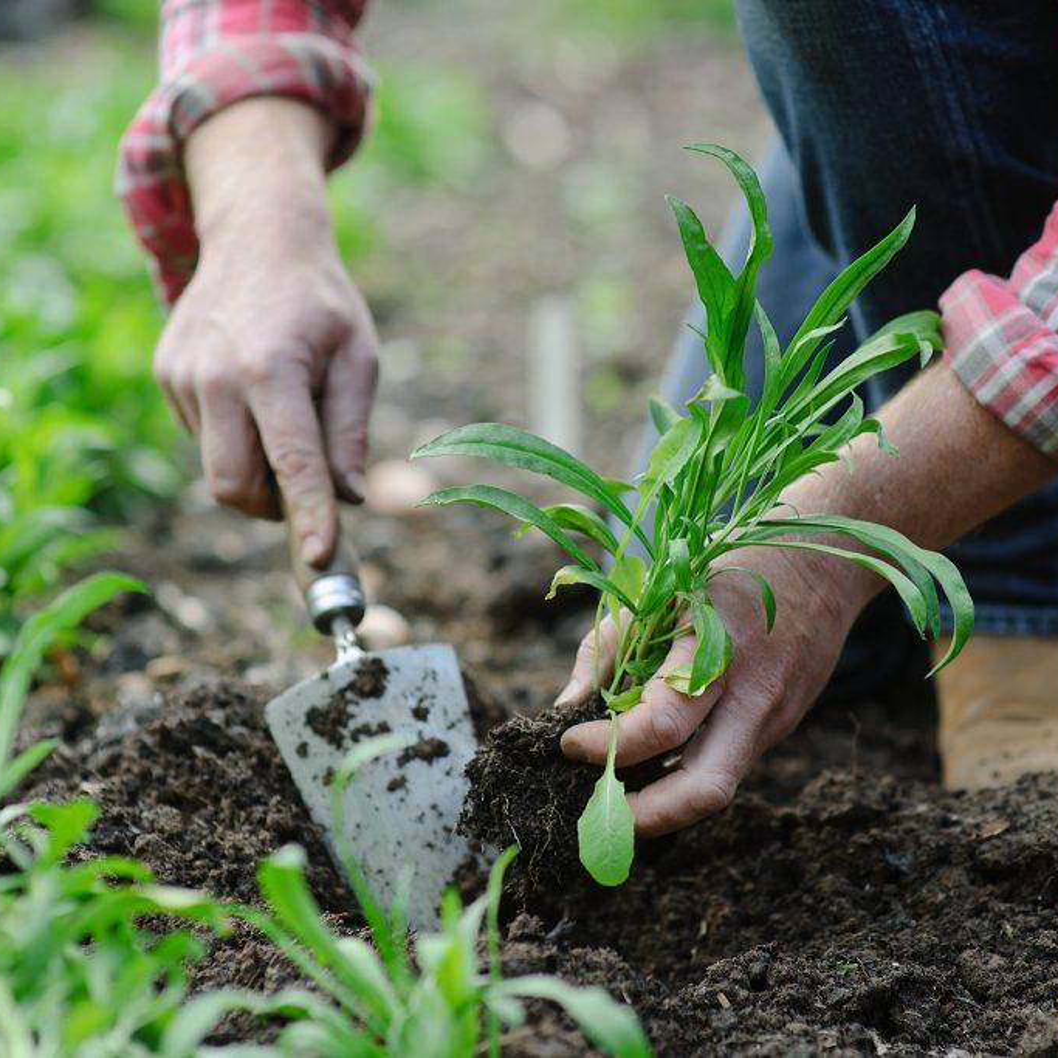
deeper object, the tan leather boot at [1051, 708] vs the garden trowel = tan leather boot
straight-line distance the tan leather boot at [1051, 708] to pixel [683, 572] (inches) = 13
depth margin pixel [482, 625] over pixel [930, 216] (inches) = 11
